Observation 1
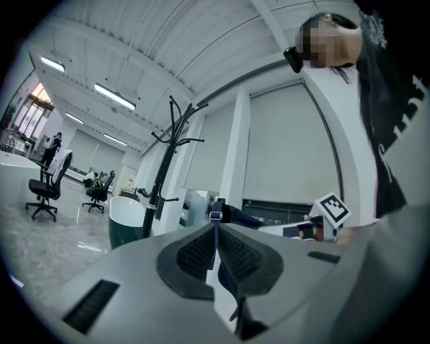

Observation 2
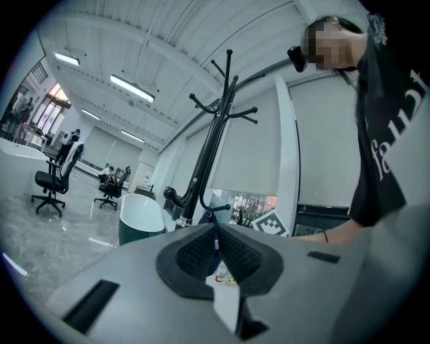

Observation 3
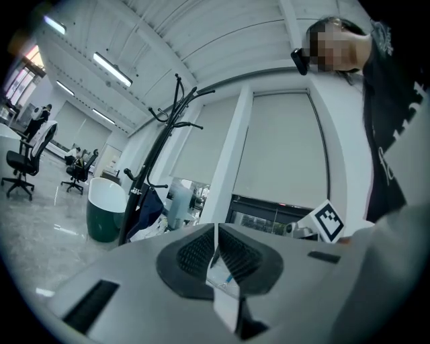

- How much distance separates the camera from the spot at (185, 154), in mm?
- 1340 mm
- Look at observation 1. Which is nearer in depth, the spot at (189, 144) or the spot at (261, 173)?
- The spot at (261, 173)
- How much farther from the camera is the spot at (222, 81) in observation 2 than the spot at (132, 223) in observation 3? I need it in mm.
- 1102 mm
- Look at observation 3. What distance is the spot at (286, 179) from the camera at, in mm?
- 711 mm
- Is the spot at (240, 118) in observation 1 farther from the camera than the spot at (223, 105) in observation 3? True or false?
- False
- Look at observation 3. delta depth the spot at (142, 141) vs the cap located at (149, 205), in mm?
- 1966 mm
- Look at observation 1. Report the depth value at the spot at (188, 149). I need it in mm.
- 1548 mm
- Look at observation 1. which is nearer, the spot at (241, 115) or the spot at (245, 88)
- The spot at (241, 115)
